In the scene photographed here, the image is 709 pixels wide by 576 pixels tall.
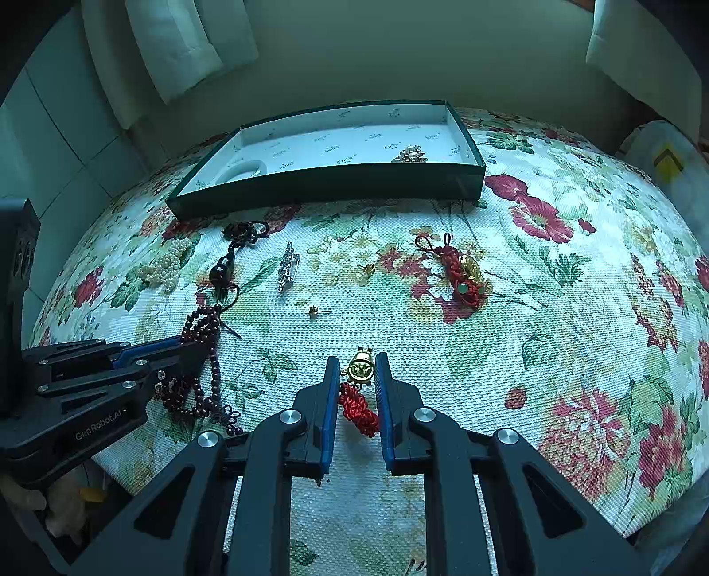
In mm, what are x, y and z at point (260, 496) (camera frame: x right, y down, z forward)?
(-21, 43, 44)

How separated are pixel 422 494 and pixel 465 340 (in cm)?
8.6

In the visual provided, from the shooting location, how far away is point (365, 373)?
117 mm

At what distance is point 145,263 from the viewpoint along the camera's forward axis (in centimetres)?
23.8

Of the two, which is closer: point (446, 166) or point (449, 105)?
point (446, 166)

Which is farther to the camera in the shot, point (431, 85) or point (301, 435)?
point (431, 85)

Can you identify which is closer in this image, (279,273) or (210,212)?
(279,273)

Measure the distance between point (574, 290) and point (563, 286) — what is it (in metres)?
0.010

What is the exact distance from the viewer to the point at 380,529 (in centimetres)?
9.2

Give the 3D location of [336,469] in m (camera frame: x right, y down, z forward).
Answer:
(-0.010, 0.085, 0.113)

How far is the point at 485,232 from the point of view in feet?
0.614

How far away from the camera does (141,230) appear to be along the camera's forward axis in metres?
0.289

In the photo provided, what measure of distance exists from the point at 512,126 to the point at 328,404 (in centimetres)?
51.9

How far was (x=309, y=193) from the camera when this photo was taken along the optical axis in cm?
22.8

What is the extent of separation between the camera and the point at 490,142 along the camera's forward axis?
0.279 metres

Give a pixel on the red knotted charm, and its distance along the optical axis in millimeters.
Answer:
(358, 406), 110 millimeters

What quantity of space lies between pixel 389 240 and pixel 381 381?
0.398 feet

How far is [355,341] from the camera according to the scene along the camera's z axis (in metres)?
0.153
